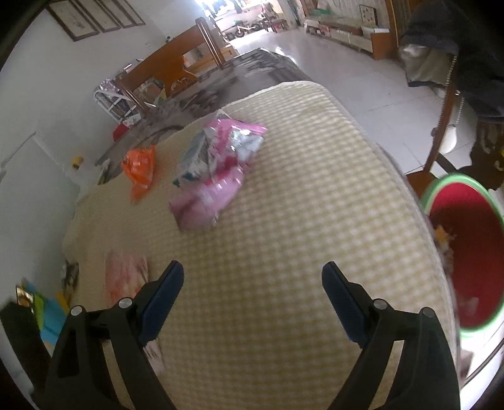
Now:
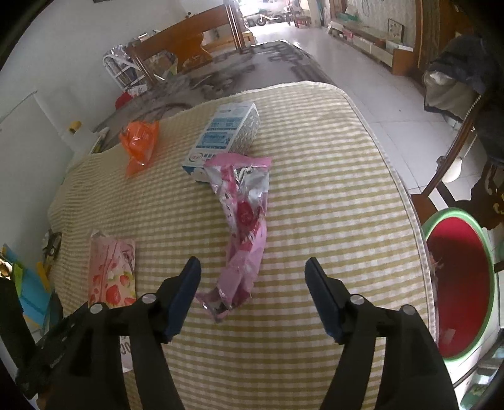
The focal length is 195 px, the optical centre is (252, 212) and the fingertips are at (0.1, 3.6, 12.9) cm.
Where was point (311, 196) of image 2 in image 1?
[299, 187]
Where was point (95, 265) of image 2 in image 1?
[111, 283]
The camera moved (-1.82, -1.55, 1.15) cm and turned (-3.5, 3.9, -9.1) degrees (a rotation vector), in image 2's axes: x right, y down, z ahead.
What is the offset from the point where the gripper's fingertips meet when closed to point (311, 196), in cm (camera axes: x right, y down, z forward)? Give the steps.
Match in image 1: (299, 187)
Lens distortion: small
Corrected for the turn = (299, 187) rotated by (3.5, -3.9, 9.1) degrees = (290, 182)
Parallax in x = 290 - 311 = -21 px
Pixels from centre = 290 - 252 = 38 px
Depth = (focal length * move right - pixels from centre * move ahead) / parallax = (195 * (-1.82) - 38 * 1.15) / (-21) = (-354.9 - 43.7) / (-21) = -398.6 / (-21) = 19.0 cm
Right of the camera: about 5.9 cm
Down from the camera: about -1.6 cm
From the fingertips = (right, down, depth) - fingertips = (5.9, -1.6, 19.0) - (0.1, 3.6, 12.9) = (5.8, -5.2, 6.1) cm
Would the fingertips close on that exact spot? no
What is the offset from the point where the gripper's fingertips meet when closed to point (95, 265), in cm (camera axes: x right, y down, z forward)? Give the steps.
Match in image 1: (111, 283)
Lens distortion: too large to triangulate
Depth by eye: about 16.4 cm
Right of the camera: about -18.1 cm
Down from the camera: about 6.1 cm
From the fingertips = (right, down, depth) - fingertips = (-18.1, 6.1, 16.4) - (0.1, 3.6, 12.9) = (-18.2, 2.5, 3.5) cm
Would the fingertips close on that exact spot? no
